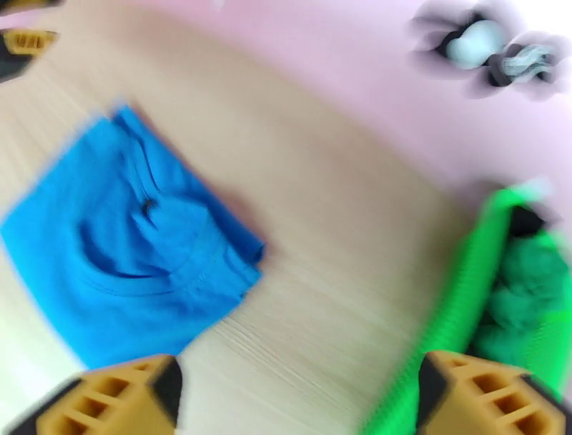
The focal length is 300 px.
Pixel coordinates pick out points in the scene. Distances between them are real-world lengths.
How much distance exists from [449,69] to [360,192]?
0.17 m

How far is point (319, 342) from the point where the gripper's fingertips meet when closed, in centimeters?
19.8

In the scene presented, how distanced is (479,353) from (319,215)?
0.777 feet

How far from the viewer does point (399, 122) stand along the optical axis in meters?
0.32

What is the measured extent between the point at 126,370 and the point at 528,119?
1.119 ft

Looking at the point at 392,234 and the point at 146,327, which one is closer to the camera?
the point at 146,327

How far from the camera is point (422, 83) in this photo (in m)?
0.26

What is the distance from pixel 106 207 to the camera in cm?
26.3

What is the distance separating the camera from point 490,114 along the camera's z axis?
0.23 metres

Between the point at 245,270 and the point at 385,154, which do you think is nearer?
the point at 245,270

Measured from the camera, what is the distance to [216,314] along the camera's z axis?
26.3cm

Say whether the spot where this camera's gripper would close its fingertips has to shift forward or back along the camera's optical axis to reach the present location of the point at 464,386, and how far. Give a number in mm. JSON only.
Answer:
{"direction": "back", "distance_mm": 28}

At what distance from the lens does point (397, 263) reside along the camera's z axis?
0.32m

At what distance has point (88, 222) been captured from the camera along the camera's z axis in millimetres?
254

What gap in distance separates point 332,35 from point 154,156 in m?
0.22

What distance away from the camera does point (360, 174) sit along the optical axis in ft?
1.09

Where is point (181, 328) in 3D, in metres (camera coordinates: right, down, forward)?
(-0.105, 0.096, 0.251)

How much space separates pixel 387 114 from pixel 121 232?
0.32m

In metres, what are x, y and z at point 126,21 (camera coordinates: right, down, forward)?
(-0.271, -0.327, 0.332)

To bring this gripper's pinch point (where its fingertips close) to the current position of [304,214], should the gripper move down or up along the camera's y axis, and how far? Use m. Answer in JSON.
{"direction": "up", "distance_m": 0.059}

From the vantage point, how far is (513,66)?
178 millimetres

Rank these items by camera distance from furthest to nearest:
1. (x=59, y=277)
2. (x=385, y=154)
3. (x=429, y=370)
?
1. (x=385, y=154)
2. (x=59, y=277)
3. (x=429, y=370)

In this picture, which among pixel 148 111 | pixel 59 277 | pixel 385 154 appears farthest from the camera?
pixel 385 154

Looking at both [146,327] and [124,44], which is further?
[124,44]

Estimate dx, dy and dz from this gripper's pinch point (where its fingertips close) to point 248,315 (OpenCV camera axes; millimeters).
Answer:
(-45, 35, 179)

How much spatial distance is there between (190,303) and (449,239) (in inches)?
11.99

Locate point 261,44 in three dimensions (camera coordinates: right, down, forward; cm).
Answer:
(-4.3, -23.0, 33.2)
